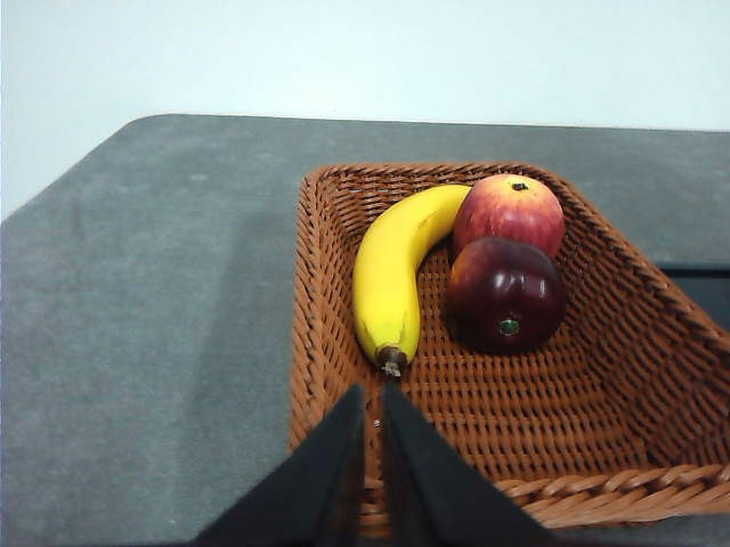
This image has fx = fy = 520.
If I'm looking through this camera, how far away is the dark purple fruit seen at (504, 291) in millimetres?
Answer: 273 millimetres
how far away is the red apple seen at (510, 209) from the camera in this shot
(Unit: millimetres)
Answer: 320 millimetres
Which sits closer to the camera, the spot at pixel (96, 285) or the banana seen at (389, 275), in this frame?
Answer: the banana seen at (389, 275)
Distance from camera: which is greater, the spot at pixel (79, 365) or the spot at pixel (65, 481)?
Answer: the spot at pixel (79, 365)
Is the spot at pixel (80, 414) less than 100 millimetres out from the lens? (yes/no)
Answer: no
For the spot at pixel (258, 65) and the spot at pixel (437, 352), how much farther from the camera is the first in millimetres?
Answer: 368 millimetres
What's the distance to the spot at pixel (564, 21) from the camera position in millimetres?
Answer: 650 millimetres
Measure how far the spot at pixel (80, 414) and the spot at pixel (79, 365) are from each other. (Unit: millimetres)
Answer: 40 millimetres
